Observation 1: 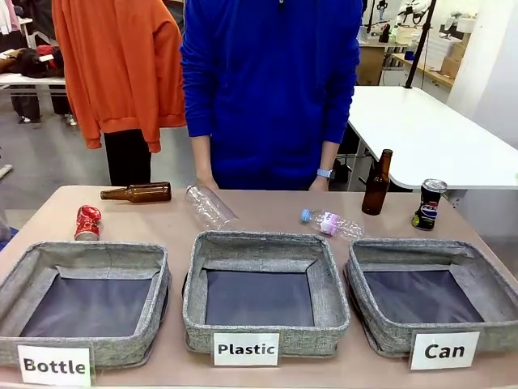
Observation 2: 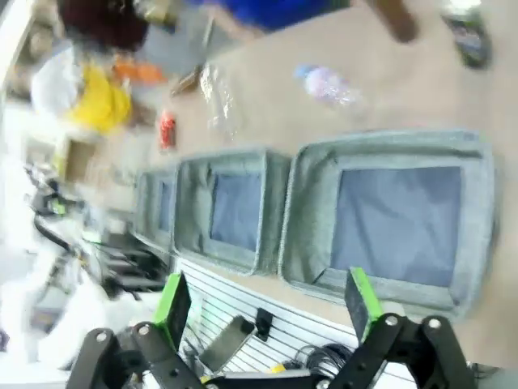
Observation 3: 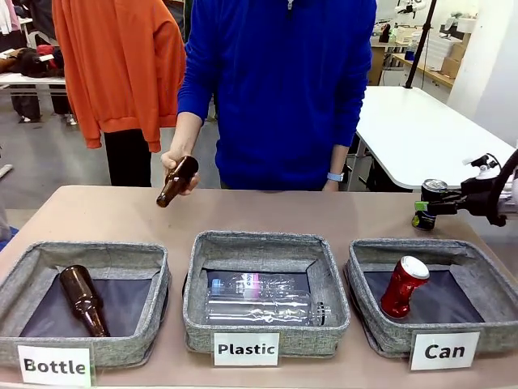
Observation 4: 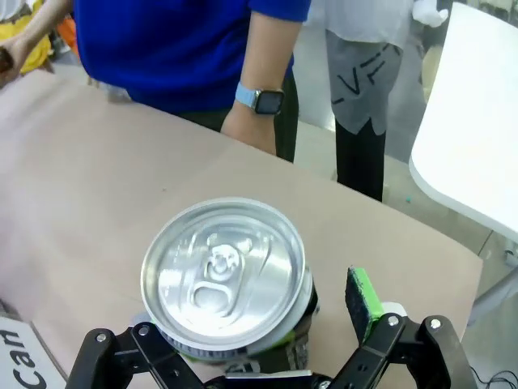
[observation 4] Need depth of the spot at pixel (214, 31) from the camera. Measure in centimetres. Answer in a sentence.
The spot at pixel (214, 31) sits 33.5 centimetres from the camera.
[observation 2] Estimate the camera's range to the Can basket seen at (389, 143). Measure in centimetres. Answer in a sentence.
From the lens, the Can basket seen at (389, 143) is about 34.9 centimetres away.
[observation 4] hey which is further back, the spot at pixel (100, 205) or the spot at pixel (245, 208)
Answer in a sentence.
Comparing how far the spot at pixel (100, 205) and the spot at pixel (245, 208) are from the camera, the farther is the spot at pixel (100, 205).
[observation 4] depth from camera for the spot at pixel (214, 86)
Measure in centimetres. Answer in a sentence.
The camera sees the spot at pixel (214, 86) at a depth of 40.1 centimetres.
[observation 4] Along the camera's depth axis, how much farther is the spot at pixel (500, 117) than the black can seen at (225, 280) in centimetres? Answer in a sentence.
The difference in camera distance, the spot at pixel (500, 117) minus the black can seen at (225, 280), is 22.9 centimetres.
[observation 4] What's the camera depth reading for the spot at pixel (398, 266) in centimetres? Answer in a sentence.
Seen from the camera, the spot at pixel (398, 266) lies at a depth of 21.2 centimetres.
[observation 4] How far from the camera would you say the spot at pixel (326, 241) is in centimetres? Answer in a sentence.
In camera coordinates, the spot at pixel (326, 241) has a depth of 23.4 centimetres.
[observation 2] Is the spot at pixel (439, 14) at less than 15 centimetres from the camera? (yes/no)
no
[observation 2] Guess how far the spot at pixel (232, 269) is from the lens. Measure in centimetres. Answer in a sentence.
Seen from the camera, the spot at pixel (232, 269) lies at a depth of 51.7 centimetres.
